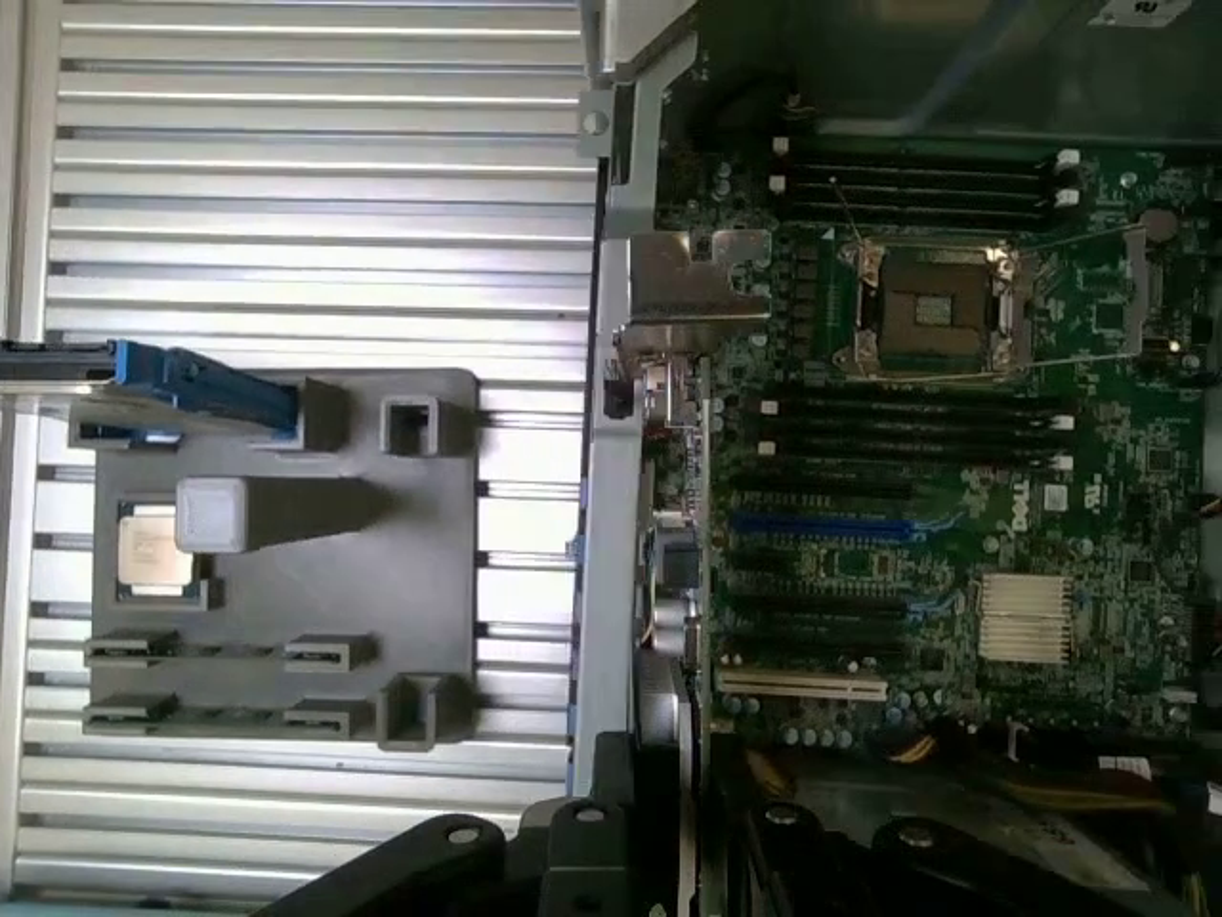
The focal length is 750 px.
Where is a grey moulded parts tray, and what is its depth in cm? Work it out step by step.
Pixel: (316, 616)
Edge pixels: (94, 557), (473, 561)
Apparent span = √((473 - 94)² + (561 - 557)²) = 379 px
Physical span ≈ 21.4 cm
Distance from the camera = focal length · physical span / apparent span = 750 · 21.4 / 379 = 42.3 cm
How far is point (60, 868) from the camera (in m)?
0.422
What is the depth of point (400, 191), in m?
0.422
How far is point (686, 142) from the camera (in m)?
0.396
